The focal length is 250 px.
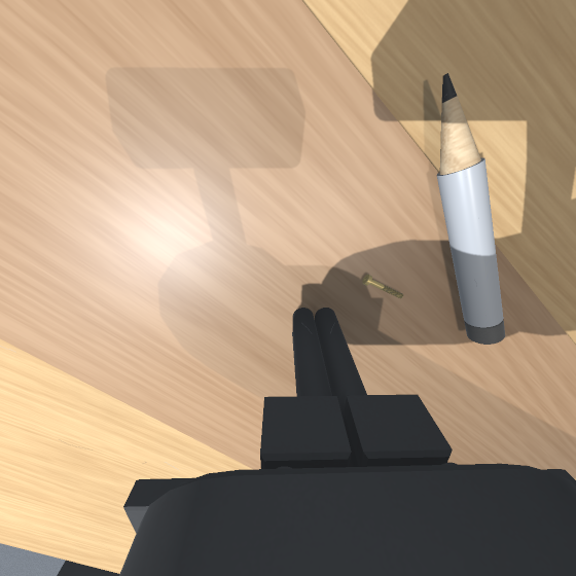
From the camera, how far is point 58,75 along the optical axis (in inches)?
3.71

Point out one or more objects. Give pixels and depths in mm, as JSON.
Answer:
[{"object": "bolt", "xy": [381, 286], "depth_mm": 126}, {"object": "marker", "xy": [469, 222], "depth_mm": 103}]

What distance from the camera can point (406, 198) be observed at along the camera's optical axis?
0.373ft

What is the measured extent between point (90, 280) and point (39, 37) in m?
0.10

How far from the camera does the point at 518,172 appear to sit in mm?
113

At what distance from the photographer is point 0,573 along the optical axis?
1201 mm

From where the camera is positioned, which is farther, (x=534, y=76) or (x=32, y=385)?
(x=32, y=385)

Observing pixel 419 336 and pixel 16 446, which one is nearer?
pixel 419 336

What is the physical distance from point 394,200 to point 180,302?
0.391 ft

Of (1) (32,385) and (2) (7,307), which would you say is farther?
(1) (32,385)

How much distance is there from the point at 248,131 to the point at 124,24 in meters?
0.05

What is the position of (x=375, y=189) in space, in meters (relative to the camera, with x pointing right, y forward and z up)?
(0.040, 0.112, 0.045)

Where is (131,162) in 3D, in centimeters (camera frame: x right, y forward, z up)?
(-6.8, 10.6, 5.4)

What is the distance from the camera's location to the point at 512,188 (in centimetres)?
11.6

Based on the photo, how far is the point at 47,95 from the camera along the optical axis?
9.7 centimetres

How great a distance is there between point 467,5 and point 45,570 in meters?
2.38

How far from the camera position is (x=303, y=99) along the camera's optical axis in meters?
0.10

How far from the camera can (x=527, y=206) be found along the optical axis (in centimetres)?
11.9
